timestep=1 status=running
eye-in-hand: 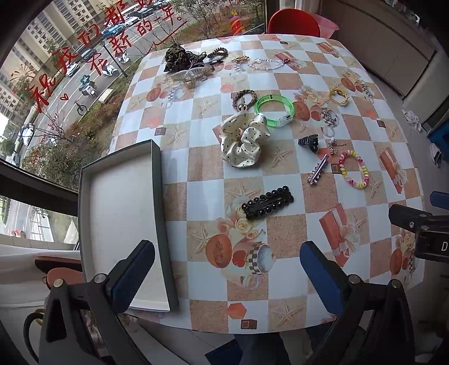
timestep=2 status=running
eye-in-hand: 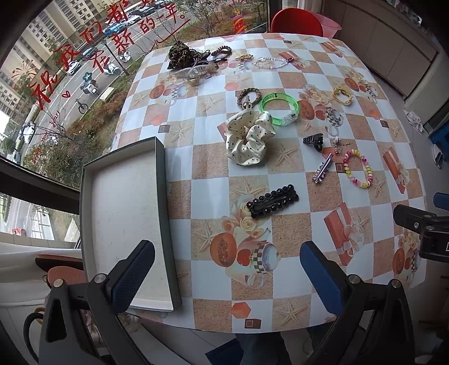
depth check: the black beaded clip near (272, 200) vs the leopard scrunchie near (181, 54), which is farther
The leopard scrunchie.
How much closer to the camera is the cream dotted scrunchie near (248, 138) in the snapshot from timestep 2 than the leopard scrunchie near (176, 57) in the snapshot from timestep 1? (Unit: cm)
9.3 cm.
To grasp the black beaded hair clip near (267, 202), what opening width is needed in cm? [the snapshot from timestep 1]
3.1 cm.
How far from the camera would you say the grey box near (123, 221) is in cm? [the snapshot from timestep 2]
28.9 cm.
